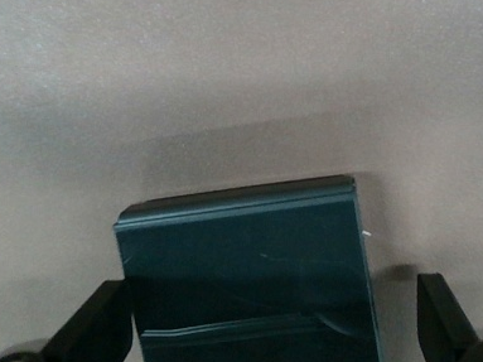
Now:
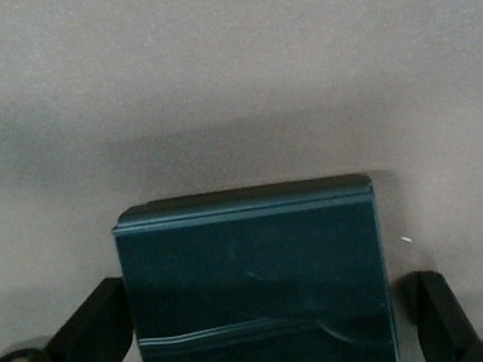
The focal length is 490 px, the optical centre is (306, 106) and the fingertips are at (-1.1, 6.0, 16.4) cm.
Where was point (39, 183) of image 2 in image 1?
[42, 174]
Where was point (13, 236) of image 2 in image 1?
[17, 225]
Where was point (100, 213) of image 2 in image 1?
[102, 208]
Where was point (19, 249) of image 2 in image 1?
[23, 238]
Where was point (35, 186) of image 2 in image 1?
[39, 177]
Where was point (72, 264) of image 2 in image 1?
[76, 256]
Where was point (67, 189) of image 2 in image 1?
[70, 183]
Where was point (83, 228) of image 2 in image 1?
[87, 222]
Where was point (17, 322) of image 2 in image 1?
[21, 311]
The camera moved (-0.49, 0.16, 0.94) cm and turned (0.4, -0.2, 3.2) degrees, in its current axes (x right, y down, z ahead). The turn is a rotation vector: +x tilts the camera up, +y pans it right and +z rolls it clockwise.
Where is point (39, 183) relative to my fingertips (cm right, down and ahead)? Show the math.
Match in image 1: (42, 174)
Lens distortion: small
With the camera's turn undone = (42, 174) rotated by (-0.4, 0.2, -3.2) degrees = (48, 192)
Parallax in x = 48 - 39 = 9 px, too small to triangulate
Depth by eye ≈ 14.4 cm
Right of the camera = (x - centre x) × depth / focal length = (39 - 306) × 14.4 / 490 = -7.8 cm
Down from the camera = (y - centre y) × depth / focal length = (183 - 106) × 14.4 / 490 = 2.3 cm
From the fingertips = (right, down, depth) - fingertips = (-7.8, 2.3, 14.4) - (-1.1, 6.0, 16.4) = (-6.7, -3.7, -2.0) cm
Would the fingertips close on that exact spot? no
